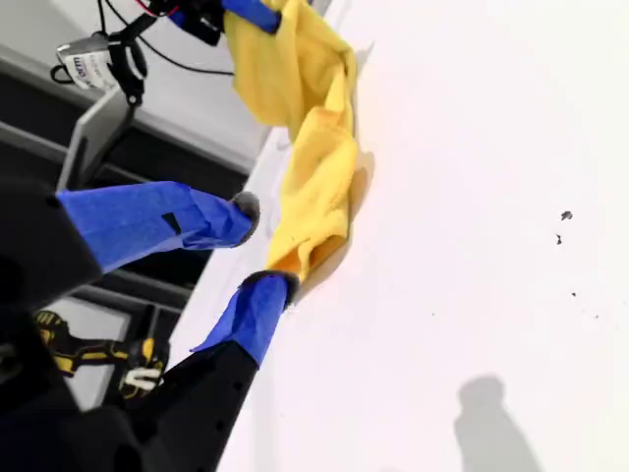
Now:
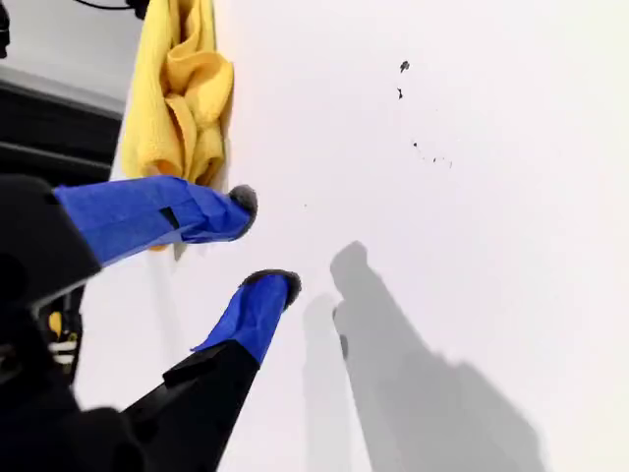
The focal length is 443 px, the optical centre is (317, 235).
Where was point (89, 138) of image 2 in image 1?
[206, 182]
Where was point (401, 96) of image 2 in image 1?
[560, 243]
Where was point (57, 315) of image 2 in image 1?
[150, 342]
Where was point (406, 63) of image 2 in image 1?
[568, 213]
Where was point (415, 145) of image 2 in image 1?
[573, 294]
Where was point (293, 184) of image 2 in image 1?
[423, 292]
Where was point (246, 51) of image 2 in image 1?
[387, 153]
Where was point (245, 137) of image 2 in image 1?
[374, 231]
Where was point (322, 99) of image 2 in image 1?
[467, 221]
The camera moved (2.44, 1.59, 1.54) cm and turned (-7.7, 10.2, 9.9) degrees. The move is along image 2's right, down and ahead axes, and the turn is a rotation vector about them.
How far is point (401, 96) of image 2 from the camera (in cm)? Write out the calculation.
In image 1: (560, 243)
Lens distortion: small
Without the rotation = (560, 243) rotated by (7.7, -10.2, -9.9) degrees = (461, 152)
Shift in x = 461 - 401 = 60 px
Pixels from centre = 461 - 317 = 144 px
Depth = (focal length * move right - pixels from centre * move ahead) / shift = (443 * 2.44 - 144 * 1.54) / 60 = (1080.92 - 221.76) / 60 = 859.16 / 60 = 14.3 cm
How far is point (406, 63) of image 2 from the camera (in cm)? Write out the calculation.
In image 1: (568, 213)
Lens distortion: small
Without the rotation = (568, 213) rotated by (7.7, -10.2, -9.9) degrees = (465, 123)
Shift in y = 123 - 63 = 60 px
Pixels from centre = 123 - 235 = -112 px
Depth = (focal length * move down - pixels from centre * move ahead) / shift = (443 * 1.59 - (-112) * 1.54) / 60 = (704.37 - (-172.48)) / 60 = 876.85 / 60 = 14.6 cm
